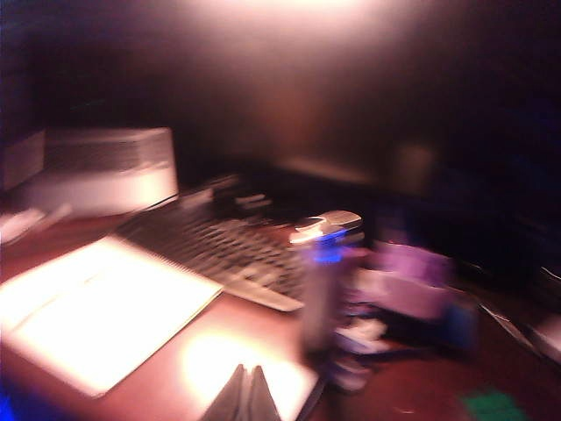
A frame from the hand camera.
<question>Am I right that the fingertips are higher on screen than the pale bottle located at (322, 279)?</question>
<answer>no</answer>
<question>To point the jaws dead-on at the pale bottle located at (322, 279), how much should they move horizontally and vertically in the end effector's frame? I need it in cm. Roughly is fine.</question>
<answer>right by 5; down by 26</answer>
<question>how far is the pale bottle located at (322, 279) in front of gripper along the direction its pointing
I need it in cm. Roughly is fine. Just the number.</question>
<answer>36</answer>
